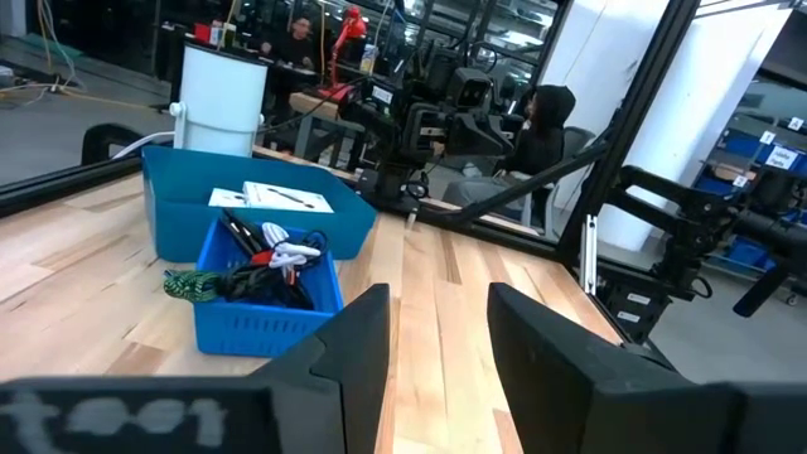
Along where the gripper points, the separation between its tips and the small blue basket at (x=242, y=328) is 164 millimeters.
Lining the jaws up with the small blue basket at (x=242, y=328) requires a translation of 133 millimeters to the left and 117 millimeters down.
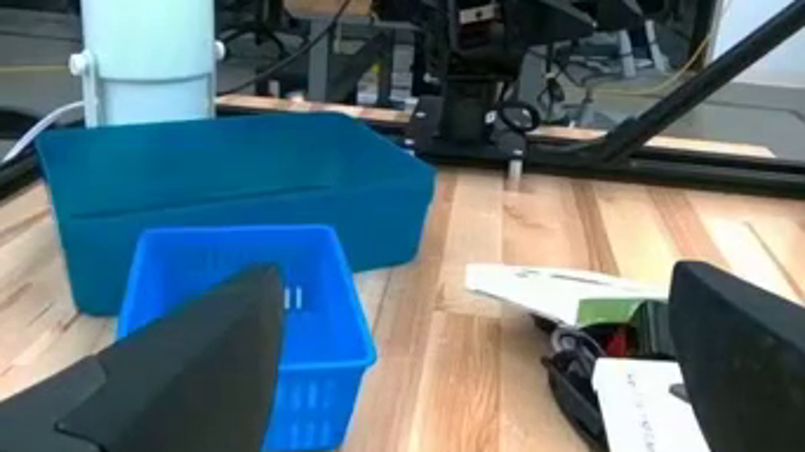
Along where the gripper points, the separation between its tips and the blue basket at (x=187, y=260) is 308 millimeters.
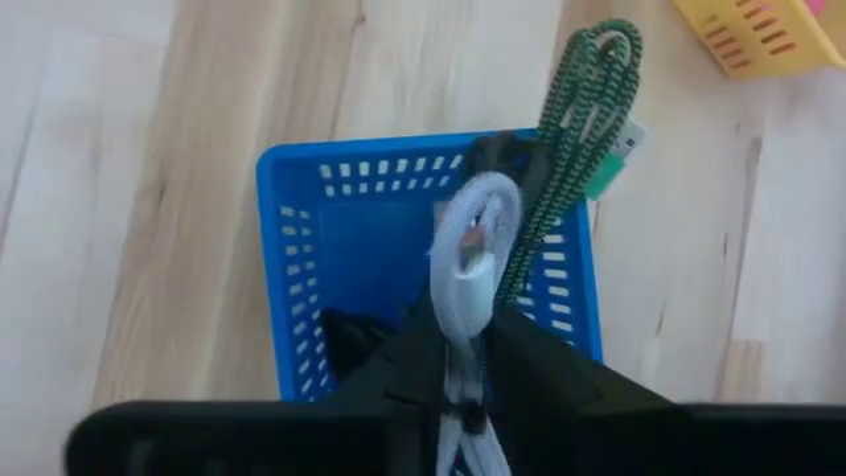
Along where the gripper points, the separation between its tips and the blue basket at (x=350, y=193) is 85 millimeters.
